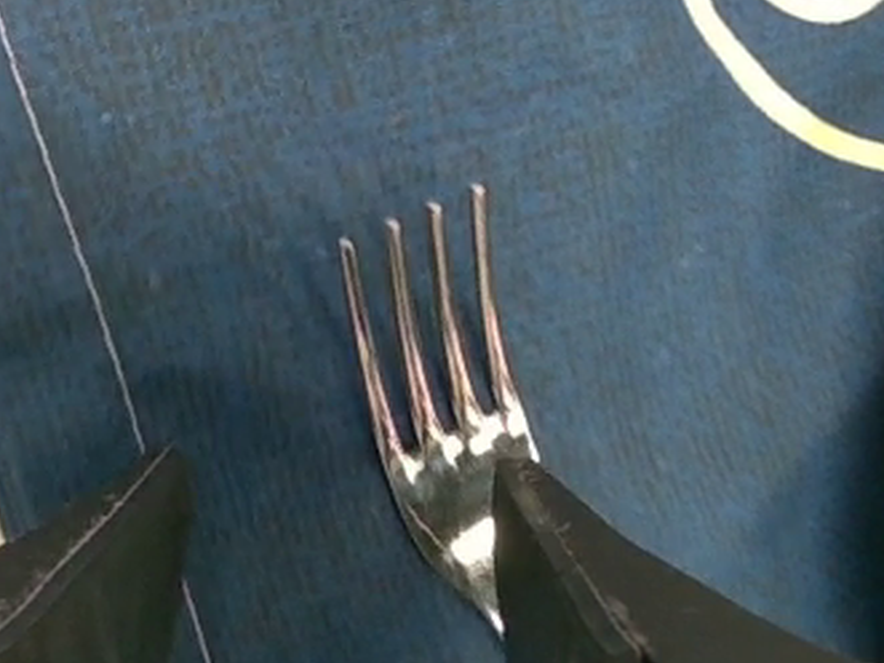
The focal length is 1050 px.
- How close are the fingertips to the fork located at (444, 463), distance-wise?
[A] 2.1 centimetres
[B] 1.0 centimetres
- [A] 2.1 centimetres
